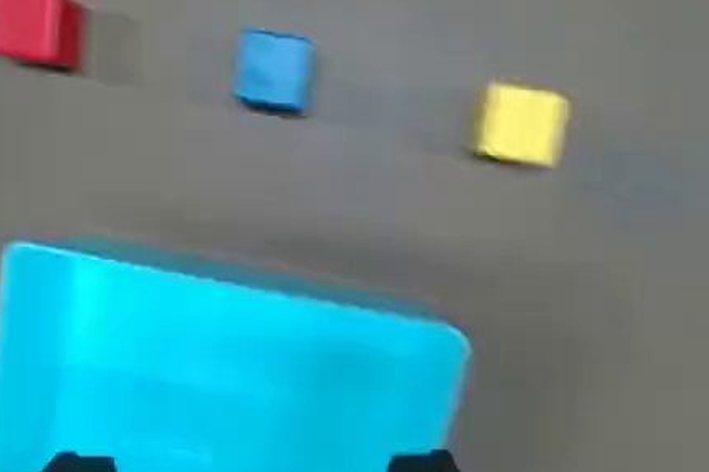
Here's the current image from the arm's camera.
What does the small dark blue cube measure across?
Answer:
About 2.1 inches across.
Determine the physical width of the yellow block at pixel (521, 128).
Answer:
Around 2.3 inches, I'd say.
